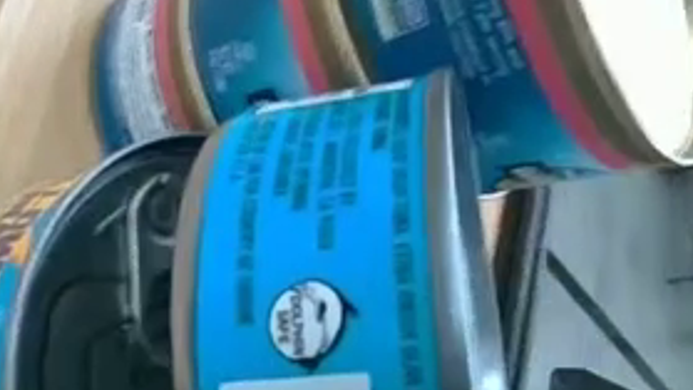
Q: How far is pixel column 244, row 132 from where the picture was taken? Use cm.
A: about 10.7 centimeters
Q: How far is the blue tin at column 339, row 368 from where the picture was taken? Use cm.
A: about 8.7 centimeters
Q: How far is pixel column 279, row 378 from where the picture was taken? Use cm.
A: about 8.8 centimeters
Q: How far is pixel column 1, row 214 from where the picture was taken? Use cm.
A: about 13.7 centimeters
Q: How far is pixel column 93, row 294 from where the picture was taken? Use cm.
A: about 12.3 centimeters
Q: How far is pixel column 634, row 204 from where the picture was taken? Use cm.
A: about 301.1 centimeters
Q: Pixel column 634, row 204 is how far from the blue tin at column 339, row 368? Use cm.
A: about 310.0 centimeters
Q: distance camera pixel column 58, row 264
Use cm.
A: about 11.8 centimeters
